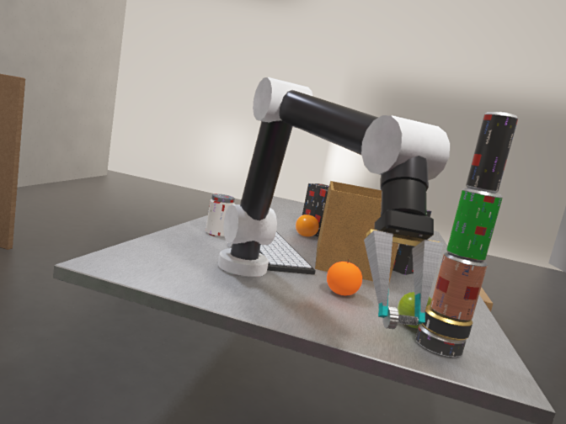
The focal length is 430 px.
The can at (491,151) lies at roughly 739 millimetres from the camera.
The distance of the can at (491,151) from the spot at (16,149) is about 2578 millimetres.
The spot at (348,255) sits 1162 millimetres from the camera.
